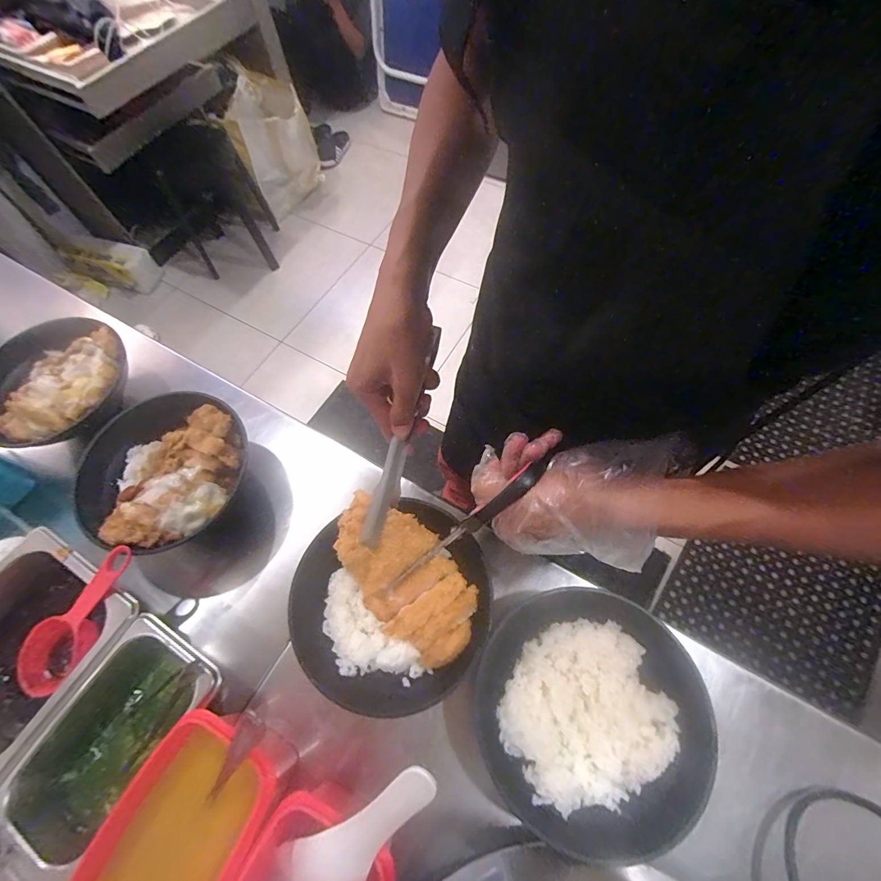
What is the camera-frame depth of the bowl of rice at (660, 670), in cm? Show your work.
Opposite edges: (596, 589), (596, 865)
True span across the line of sight ≈ 24.4 cm
Span in pixels = 865 - 589 = 276 px
Focal length ≈ 410 px
Distance = focal length * true span / span in pixels = 410 * 24.4 / 276 = 36.2 cm
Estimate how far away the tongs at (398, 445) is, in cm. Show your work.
Opposite edges: (440, 328), (367, 546)
True span across the line of sight ≈ 21.4 cm
Span in pixels = sqrt((440 - 367)^2 + (546 - 328)^2) = 230 px
Distance = focal length * true span / span in pixels = 410 * 21.4 / 230 = 38.1 cm
